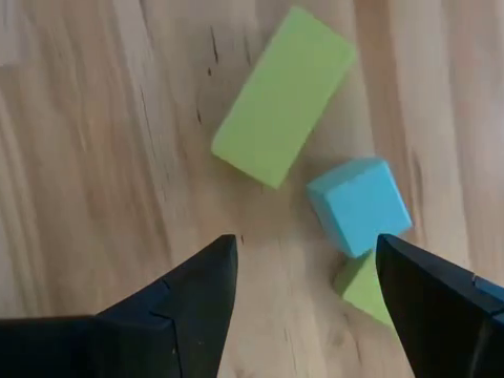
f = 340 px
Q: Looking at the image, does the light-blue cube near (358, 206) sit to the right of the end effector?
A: yes
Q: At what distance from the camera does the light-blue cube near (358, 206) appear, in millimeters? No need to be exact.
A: 132 millimetres
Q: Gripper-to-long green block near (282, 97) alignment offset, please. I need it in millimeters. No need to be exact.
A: left 9 millimetres, up 44 millimetres
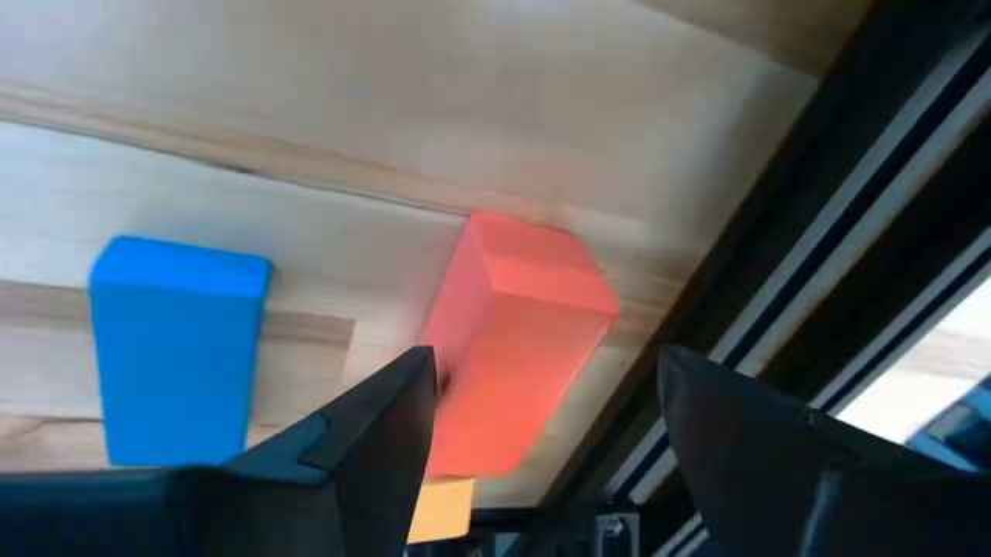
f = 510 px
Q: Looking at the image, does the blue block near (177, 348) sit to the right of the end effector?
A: no
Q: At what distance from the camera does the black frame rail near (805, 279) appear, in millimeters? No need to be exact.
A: 124 millimetres
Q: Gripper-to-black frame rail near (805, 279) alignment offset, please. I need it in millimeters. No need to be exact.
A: right 64 millimetres, up 12 millimetres
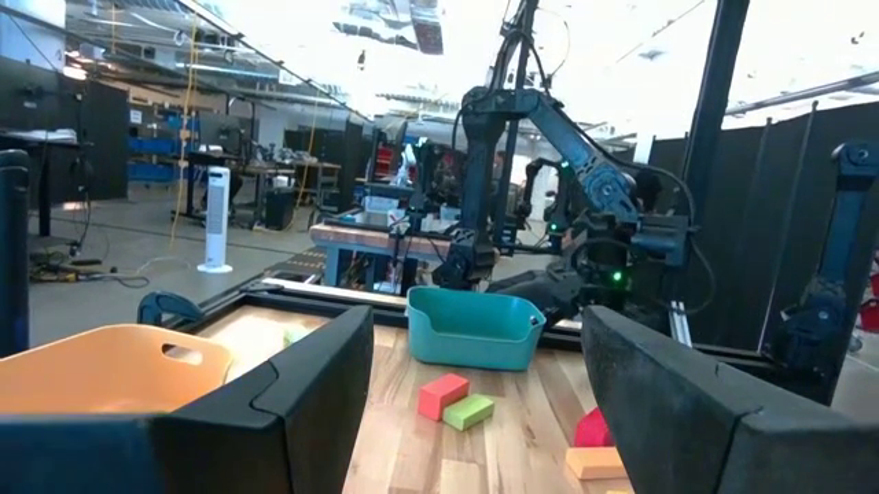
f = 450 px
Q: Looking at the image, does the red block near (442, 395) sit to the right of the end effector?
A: no
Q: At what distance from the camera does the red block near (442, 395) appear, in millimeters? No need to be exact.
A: 497 millimetres
